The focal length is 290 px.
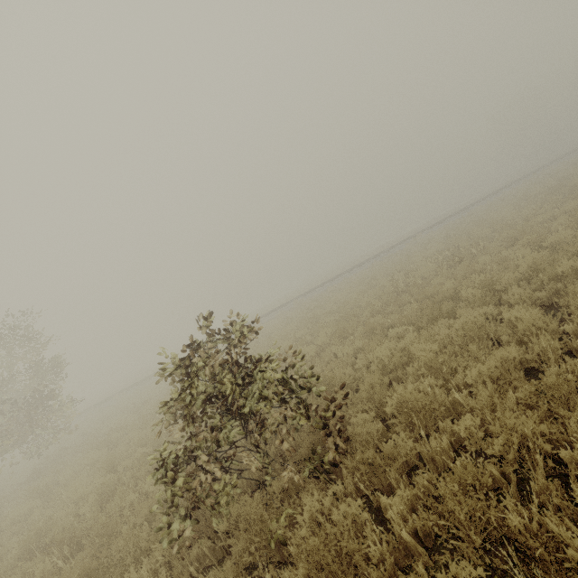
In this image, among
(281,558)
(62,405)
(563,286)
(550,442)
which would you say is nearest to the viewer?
(550,442)

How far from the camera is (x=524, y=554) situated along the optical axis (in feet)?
8.36

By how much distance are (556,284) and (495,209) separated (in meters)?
19.1

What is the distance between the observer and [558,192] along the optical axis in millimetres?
15148

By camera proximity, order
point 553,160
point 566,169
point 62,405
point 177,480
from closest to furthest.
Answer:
point 177,480, point 62,405, point 566,169, point 553,160

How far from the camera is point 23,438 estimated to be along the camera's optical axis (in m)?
13.7

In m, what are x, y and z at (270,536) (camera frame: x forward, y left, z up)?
(3.65, 0.23, -3.13)

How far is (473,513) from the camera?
2820 mm

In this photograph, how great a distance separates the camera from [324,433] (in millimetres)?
4348

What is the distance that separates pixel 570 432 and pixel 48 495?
14628 mm

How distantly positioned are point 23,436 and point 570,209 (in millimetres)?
25409

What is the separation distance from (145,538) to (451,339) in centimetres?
673

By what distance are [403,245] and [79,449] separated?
96.8ft

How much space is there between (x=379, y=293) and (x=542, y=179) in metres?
21.9

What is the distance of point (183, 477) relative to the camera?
4125mm

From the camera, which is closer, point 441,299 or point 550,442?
point 550,442

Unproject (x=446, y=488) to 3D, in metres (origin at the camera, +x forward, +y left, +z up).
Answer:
(2.79, -1.52, -1.92)

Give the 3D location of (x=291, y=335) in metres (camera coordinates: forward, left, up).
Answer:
(14.56, -0.11, -2.34)

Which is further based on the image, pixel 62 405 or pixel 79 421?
pixel 79 421

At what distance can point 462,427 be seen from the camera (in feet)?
12.4

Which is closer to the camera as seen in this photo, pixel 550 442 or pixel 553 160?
pixel 550 442

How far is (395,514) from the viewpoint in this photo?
3.20 meters
